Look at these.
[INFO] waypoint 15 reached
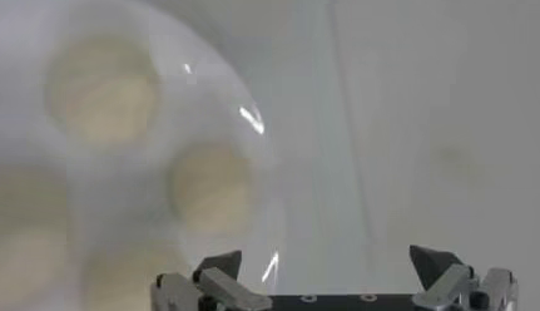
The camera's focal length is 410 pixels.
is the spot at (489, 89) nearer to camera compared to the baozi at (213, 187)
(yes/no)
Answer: no
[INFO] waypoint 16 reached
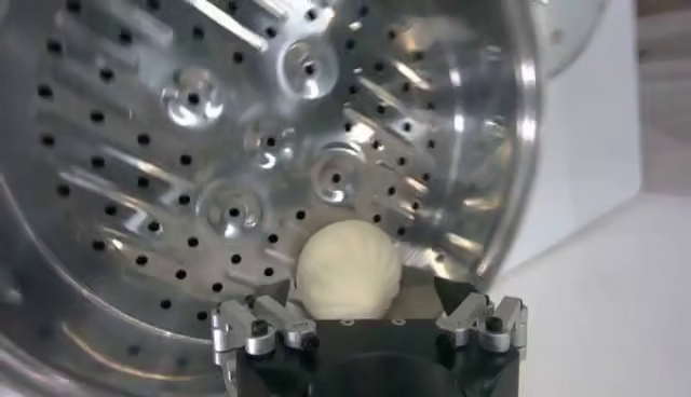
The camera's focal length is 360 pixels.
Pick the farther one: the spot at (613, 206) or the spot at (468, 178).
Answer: the spot at (613, 206)
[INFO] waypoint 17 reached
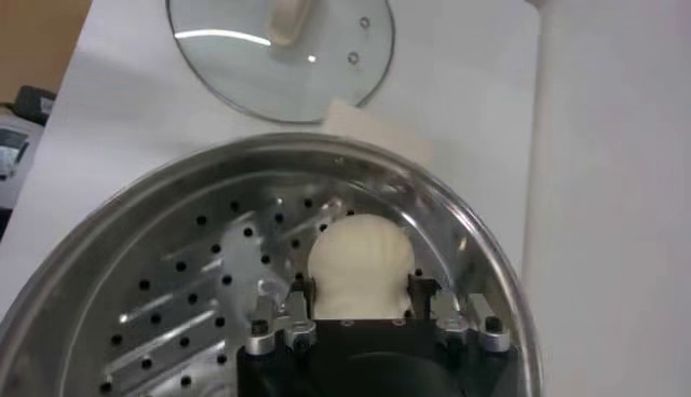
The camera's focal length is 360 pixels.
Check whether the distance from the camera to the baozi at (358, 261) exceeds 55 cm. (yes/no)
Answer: no
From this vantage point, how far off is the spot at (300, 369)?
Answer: ~13.3 cm
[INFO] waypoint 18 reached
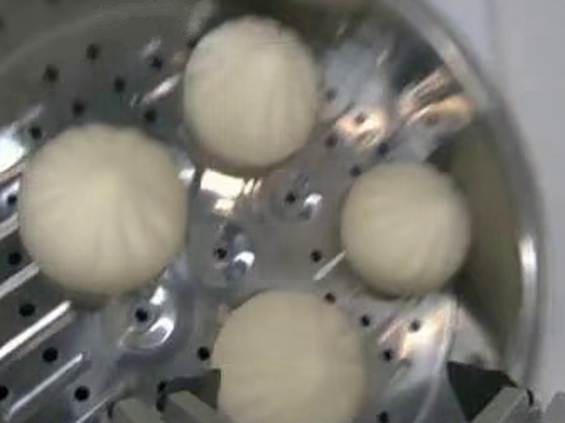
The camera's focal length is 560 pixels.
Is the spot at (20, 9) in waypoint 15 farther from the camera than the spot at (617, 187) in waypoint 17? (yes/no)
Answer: no
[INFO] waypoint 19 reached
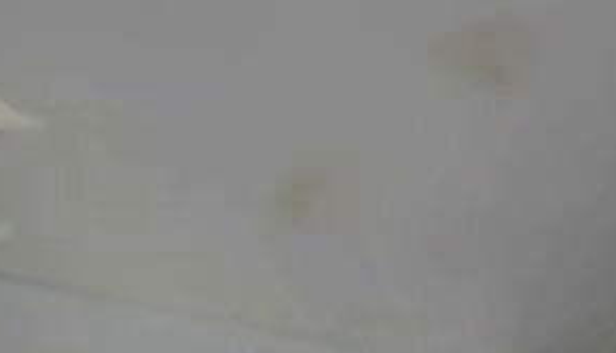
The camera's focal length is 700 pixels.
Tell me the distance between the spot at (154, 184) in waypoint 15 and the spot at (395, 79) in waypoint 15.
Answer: ~36.0 cm
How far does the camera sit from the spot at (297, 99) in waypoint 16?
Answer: ~22.8 cm
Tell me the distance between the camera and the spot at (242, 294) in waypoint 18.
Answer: ~28.9 cm
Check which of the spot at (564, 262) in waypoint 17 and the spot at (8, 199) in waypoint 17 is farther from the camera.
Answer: the spot at (564, 262) in waypoint 17
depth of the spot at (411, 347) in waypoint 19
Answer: ~74.7 cm
